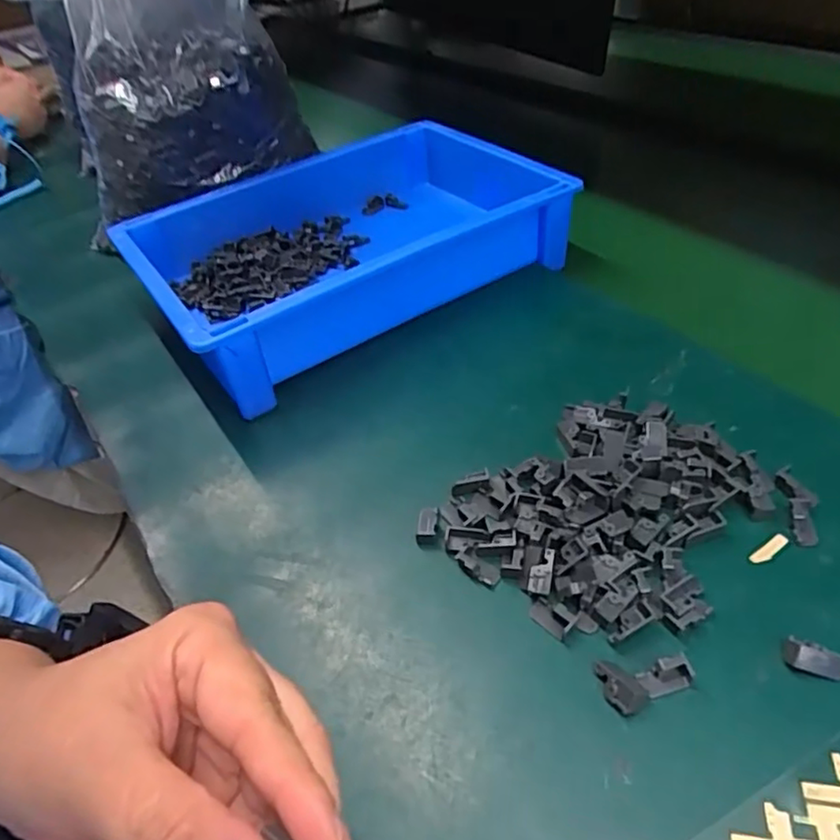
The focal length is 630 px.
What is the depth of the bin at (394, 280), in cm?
49.8
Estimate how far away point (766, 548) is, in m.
0.302
